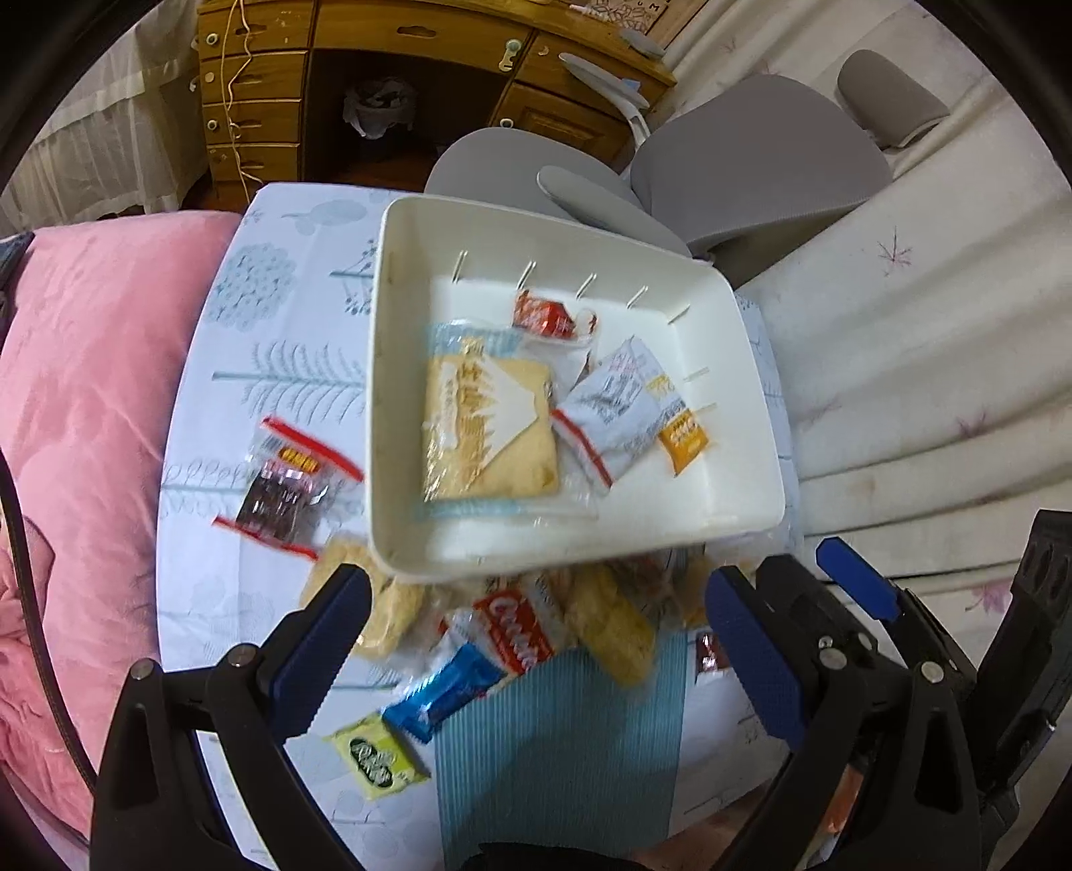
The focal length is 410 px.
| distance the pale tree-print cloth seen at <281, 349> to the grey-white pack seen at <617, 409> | 10.1 inches |
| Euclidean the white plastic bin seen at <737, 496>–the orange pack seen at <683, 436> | 3.0 inches |
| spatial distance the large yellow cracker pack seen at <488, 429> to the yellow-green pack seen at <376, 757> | 9.6 inches |
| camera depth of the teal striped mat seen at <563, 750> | 10.7 inches |
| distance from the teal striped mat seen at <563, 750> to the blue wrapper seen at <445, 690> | 5.1 inches |
